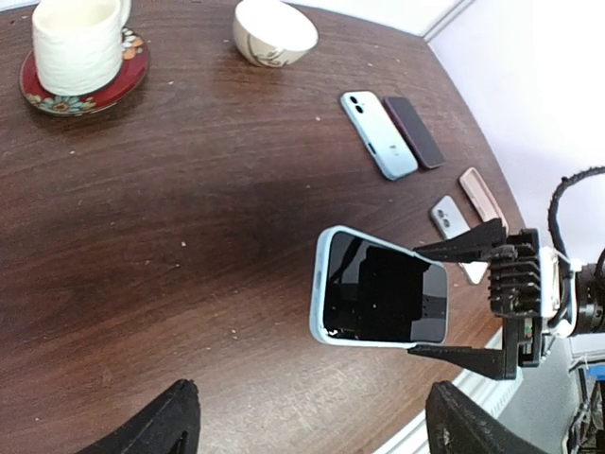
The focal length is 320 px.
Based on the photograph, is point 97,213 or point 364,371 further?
point 364,371

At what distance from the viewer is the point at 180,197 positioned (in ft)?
0.964

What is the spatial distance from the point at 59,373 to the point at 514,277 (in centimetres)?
32.8

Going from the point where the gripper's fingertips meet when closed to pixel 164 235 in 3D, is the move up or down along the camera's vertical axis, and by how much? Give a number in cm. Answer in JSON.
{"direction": "up", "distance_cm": 5.4}

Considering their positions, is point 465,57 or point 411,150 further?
point 465,57

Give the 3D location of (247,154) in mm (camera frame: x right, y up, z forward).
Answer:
(-72, 92, 347)

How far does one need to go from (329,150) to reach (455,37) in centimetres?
66.7

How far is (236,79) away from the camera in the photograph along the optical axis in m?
0.374

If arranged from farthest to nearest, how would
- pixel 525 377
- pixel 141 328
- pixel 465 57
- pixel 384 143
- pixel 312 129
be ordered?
pixel 465 57 → pixel 525 377 → pixel 384 143 → pixel 312 129 → pixel 141 328

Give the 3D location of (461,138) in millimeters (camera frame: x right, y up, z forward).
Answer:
(326, 212, 617)

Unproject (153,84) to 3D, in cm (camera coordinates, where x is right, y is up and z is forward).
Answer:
(-18.5, 17.8, 31.4)

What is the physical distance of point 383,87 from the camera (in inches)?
20.80

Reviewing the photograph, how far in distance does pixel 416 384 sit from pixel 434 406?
0.316m

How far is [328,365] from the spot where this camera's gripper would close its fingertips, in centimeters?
23.6

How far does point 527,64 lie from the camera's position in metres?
0.586

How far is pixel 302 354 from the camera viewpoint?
11.98 inches

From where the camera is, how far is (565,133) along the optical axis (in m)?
0.563

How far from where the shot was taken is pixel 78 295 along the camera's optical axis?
0.221 metres

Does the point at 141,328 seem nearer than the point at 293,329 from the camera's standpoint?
Yes

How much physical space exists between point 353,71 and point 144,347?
513 mm

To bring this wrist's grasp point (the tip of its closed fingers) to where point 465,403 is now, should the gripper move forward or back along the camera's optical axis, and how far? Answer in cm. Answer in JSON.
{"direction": "back", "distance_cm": 2.0}

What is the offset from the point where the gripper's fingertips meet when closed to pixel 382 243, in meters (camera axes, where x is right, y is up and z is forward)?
(0.050, 0.048, 0.134)

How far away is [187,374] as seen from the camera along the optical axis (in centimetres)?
24.7

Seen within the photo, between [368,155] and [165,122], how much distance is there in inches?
10.83

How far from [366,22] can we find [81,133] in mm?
629

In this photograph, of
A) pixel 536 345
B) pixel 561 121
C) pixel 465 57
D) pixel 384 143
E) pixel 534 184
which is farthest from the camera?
pixel 465 57

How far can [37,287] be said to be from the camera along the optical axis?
0.203 meters
